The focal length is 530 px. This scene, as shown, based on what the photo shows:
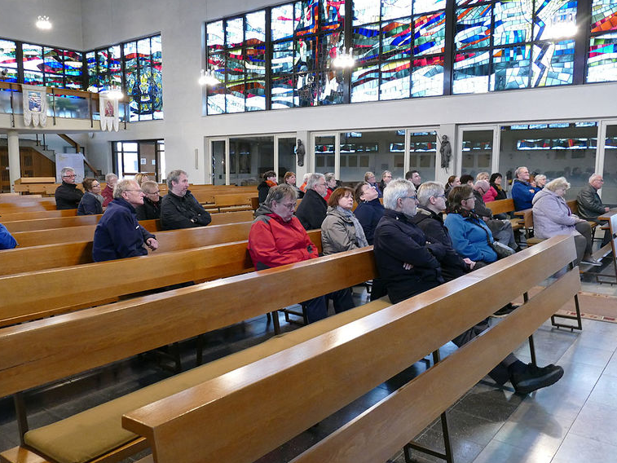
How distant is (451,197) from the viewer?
155 inches

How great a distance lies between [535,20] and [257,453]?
11480 millimetres

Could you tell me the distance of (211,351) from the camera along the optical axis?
3354 mm

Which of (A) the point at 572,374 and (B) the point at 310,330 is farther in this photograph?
(A) the point at 572,374

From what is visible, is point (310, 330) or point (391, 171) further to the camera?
point (391, 171)

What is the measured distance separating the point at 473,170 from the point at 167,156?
32.3ft

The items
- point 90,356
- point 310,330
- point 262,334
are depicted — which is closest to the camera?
point 90,356

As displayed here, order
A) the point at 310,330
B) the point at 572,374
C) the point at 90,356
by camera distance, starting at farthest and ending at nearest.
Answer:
the point at 572,374
the point at 310,330
the point at 90,356

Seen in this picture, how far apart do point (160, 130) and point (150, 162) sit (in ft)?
4.19

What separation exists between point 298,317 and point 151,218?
205cm

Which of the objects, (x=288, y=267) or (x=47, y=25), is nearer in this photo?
(x=288, y=267)

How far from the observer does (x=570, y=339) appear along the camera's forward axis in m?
3.68

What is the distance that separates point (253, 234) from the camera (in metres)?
3.44

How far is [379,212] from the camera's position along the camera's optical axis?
477 centimetres

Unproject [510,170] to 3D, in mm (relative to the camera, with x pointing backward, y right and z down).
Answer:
(-11190, 4225, -1268)

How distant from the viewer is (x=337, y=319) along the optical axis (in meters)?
2.80

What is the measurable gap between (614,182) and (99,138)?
1599 cm

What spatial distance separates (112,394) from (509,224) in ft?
14.2

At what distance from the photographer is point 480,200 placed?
5729mm

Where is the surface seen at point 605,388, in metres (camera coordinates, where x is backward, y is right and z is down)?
(-2.90, 1.61, 0.85)

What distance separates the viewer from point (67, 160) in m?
17.7

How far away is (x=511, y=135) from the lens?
11067 millimetres

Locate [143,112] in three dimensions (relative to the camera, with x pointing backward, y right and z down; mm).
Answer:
(-17705, -5596, -4053)
